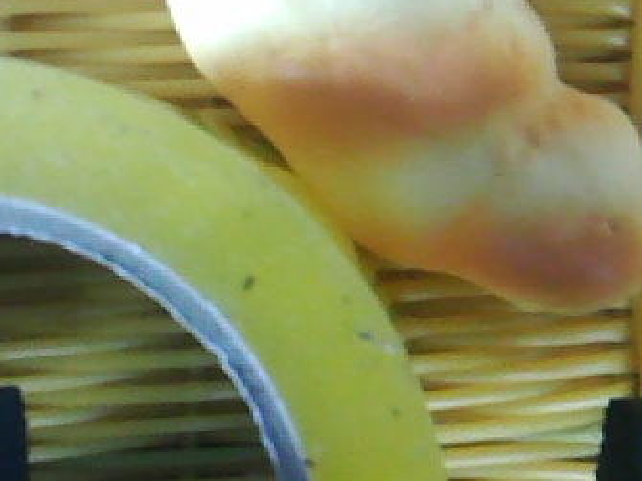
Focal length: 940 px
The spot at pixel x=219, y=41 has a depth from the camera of 0.118 m.
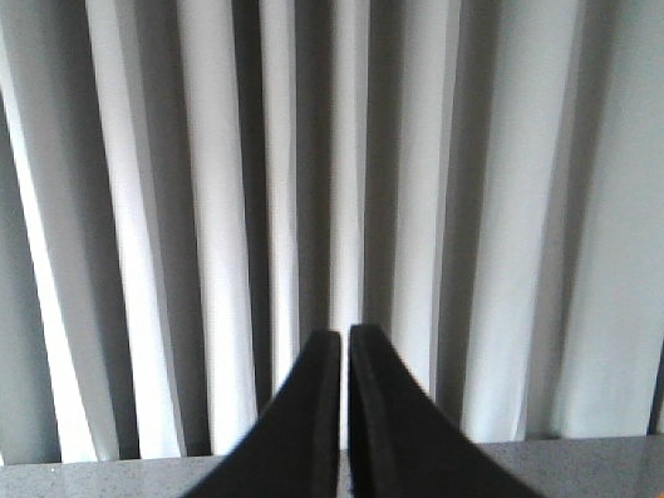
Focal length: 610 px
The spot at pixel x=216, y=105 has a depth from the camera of 0.648 m.
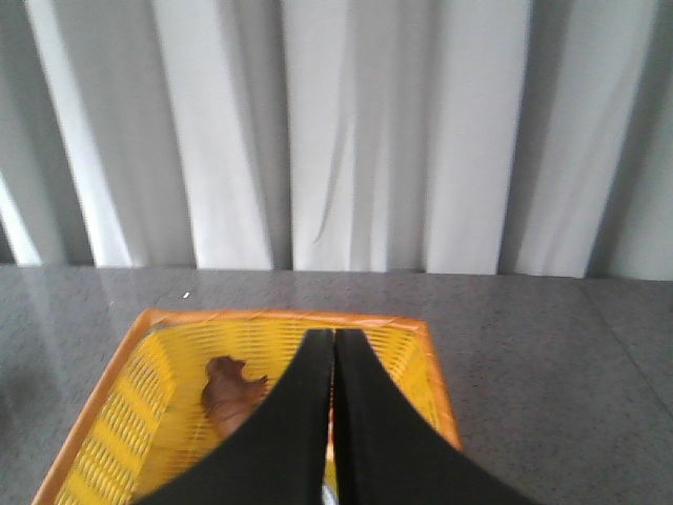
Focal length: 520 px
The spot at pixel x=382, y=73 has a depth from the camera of 0.572 m.
